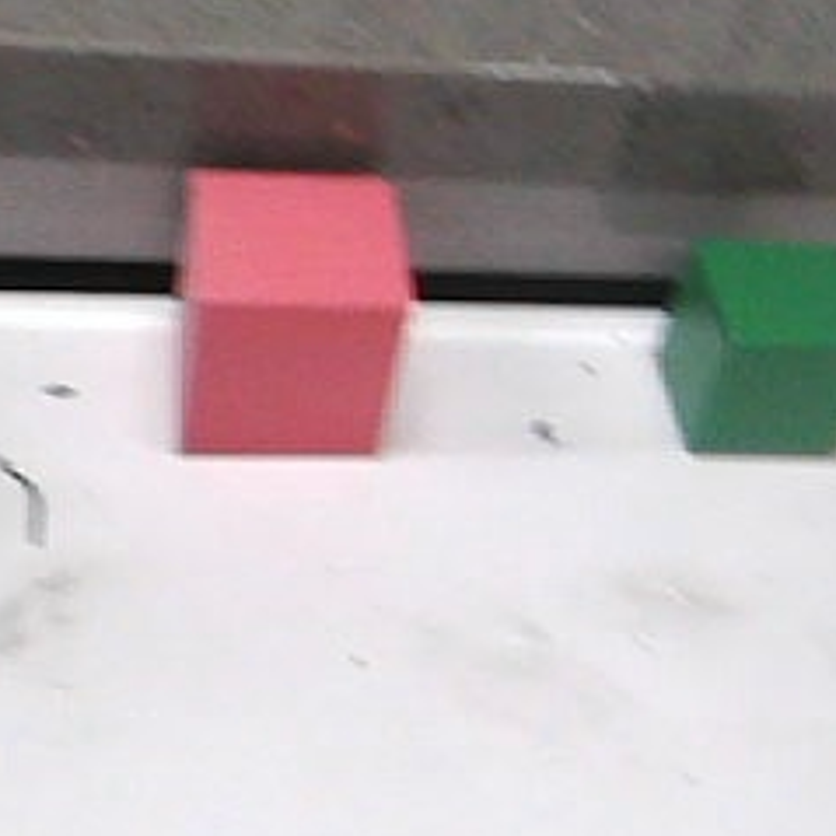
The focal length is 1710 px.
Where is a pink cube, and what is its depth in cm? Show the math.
Location: (295, 281)
Opposite edges: (295, 176), (295, 452)
Size in pixels = 452 - 176 = 276 px
True size: about 8.0 cm
Depth = focal length * true size / size in pixels = 1710 * 8.0 / 276 = 49.6 cm
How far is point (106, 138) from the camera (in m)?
0.507
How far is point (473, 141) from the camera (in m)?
0.518
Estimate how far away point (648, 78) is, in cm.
51.3
